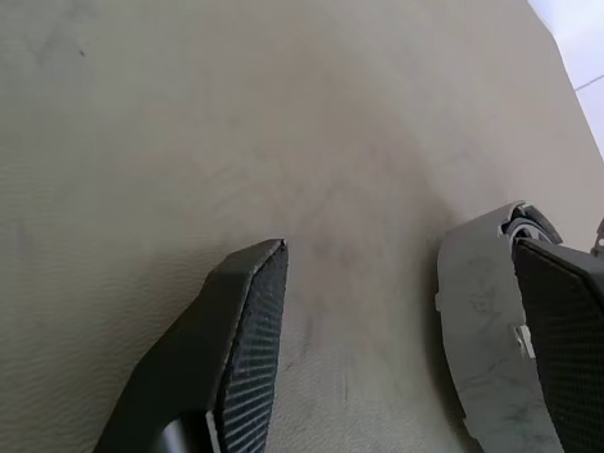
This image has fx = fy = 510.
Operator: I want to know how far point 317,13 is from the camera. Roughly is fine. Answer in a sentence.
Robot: It's roughly 17 cm from the lens.
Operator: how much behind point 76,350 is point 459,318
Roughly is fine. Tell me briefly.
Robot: Roughly 7 cm.
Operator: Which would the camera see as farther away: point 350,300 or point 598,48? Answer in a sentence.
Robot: Point 598,48 lies farther out.
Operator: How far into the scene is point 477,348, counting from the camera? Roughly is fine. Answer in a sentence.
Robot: Point 477,348 sits about 14 cm away.
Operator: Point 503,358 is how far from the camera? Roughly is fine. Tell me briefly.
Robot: About 13 cm.
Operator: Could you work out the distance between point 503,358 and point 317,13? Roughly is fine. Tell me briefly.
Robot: Approximately 13 cm.
